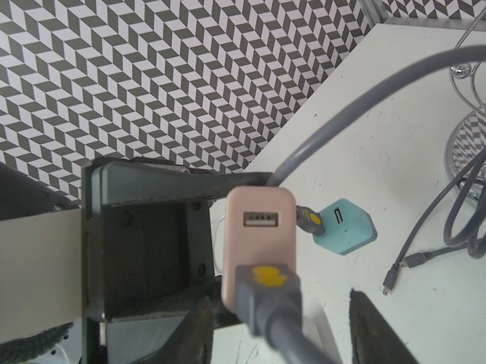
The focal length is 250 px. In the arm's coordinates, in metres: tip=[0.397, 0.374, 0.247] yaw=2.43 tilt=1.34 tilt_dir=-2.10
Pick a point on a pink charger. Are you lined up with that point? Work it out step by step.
Pink charger: pixel (257, 229)
Where the gripper would land, going straight down: (260, 304)
Error right in the picture ≈ 0.012 m
Error up in the picture ≈ 0.017 m
Picture right, in the arm's axes = (cos(yaw), sin(yaw)) = (cos(2.43), sin(2.43)) = (-0.757, 0.653)
Picture up, in the arm's axes = (-sin(yaw), cos(yaw)) = (-0.653, -0.757)
Move = error right * picture right + error up * picture up = 0.012 * (-0.757, 0.653) + 0.017 * (-0.653, -0.757) = (-0.020, -0.005) m
Target = tip + move = (0.397, 0.374) + (-0.020, -0.005) = (0.377, 0.369) m
Length of the move = sqrt((-0.020)^2 + (-0.005)^2) = 0.021 m
Lined up (within 0.02 m)? 0.021 >= 0.02, so no
